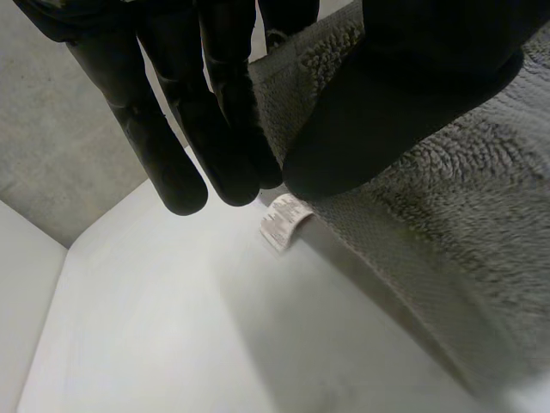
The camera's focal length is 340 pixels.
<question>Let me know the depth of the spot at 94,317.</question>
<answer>36 cm</answer>
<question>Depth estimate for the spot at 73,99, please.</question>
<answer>56 cm</answer>
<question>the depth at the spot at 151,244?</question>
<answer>41 cm</answer>
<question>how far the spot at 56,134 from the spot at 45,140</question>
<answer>2 cm</answer>
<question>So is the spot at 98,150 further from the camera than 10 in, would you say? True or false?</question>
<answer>true</answer>
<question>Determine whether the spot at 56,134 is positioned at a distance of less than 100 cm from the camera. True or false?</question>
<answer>true</answer>
